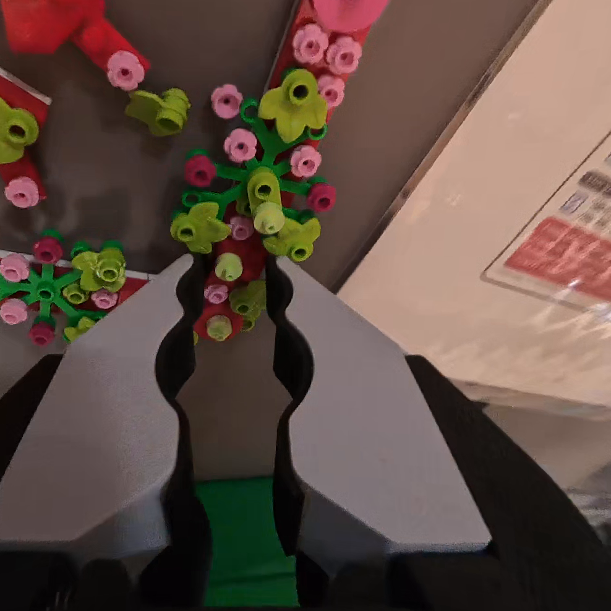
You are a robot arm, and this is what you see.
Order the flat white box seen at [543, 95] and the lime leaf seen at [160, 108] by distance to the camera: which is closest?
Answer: lime leaf
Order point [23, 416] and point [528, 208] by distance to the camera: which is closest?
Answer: point [23, 416]
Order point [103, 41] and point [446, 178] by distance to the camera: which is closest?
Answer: point [103, 41]
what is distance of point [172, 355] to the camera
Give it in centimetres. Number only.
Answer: 9.8
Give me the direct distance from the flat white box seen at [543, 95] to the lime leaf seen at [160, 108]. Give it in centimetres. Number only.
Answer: 9.9
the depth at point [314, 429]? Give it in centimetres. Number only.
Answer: 8.1
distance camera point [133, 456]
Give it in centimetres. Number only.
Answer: 7.2
